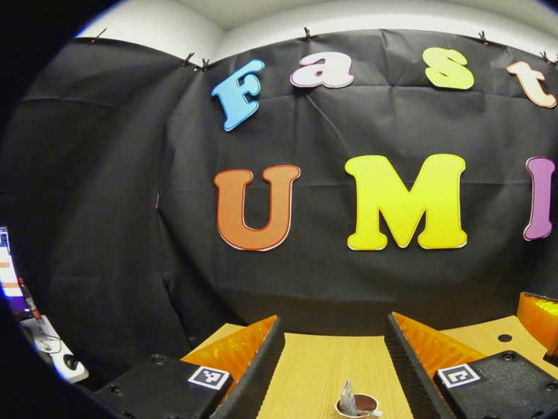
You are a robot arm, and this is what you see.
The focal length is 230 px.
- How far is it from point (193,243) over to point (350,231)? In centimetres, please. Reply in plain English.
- A string stretched from point (193,243) to point (350,231) would measure 50.1 cm.
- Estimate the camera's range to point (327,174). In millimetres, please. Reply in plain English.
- The estimated depth of point (327,174) from the camera is 615 mm.
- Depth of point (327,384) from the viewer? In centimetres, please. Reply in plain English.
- Measured from the camera, point (327,384) is 37.4 cm away.
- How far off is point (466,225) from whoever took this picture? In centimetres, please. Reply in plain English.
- Seen from the camera, point (466,225) lies at a depth of 45.9 cm.
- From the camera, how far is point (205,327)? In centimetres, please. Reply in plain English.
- From the lens, point (205,327) is about 72.5 cm away.
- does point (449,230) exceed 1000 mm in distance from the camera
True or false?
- false
